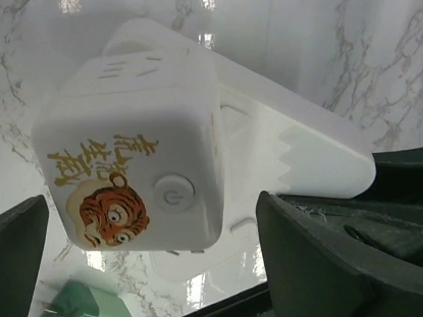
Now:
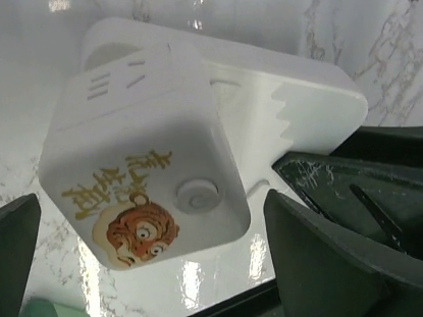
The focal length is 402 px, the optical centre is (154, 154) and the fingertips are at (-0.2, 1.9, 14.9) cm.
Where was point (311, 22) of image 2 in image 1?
[341, 17]
